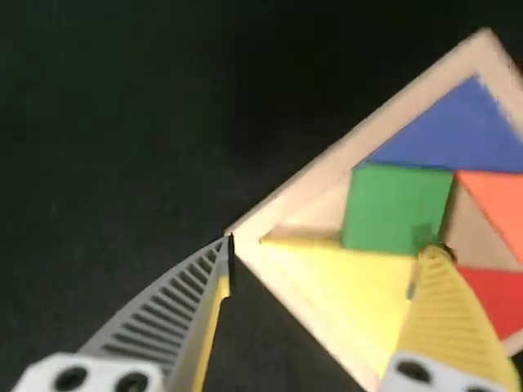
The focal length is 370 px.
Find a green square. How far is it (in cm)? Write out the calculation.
Position in the image: (396, 205)
Opposite edges: (346, 204), (444, 214)
Span in pixels = sqrt((444 - 346)**2 + (214 - 204)**2) = 99 px
Physical span ~ 3.6 cm
Distance = focal length * physical span / span in pixels = 370 * 3.6 / 99 = 13.5 cm
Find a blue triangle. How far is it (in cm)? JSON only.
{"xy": [458, 131], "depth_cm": 12.9}
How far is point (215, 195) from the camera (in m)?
0.143
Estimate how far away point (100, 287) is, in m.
0.159
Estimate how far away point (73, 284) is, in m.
0.160
